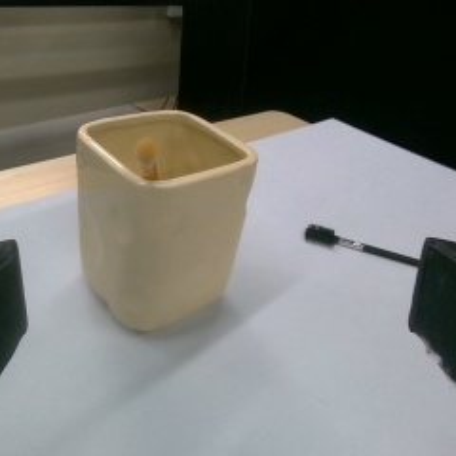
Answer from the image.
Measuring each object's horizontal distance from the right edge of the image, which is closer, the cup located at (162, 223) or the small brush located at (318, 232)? The small brush.
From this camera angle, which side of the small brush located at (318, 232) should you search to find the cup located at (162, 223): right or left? Left.
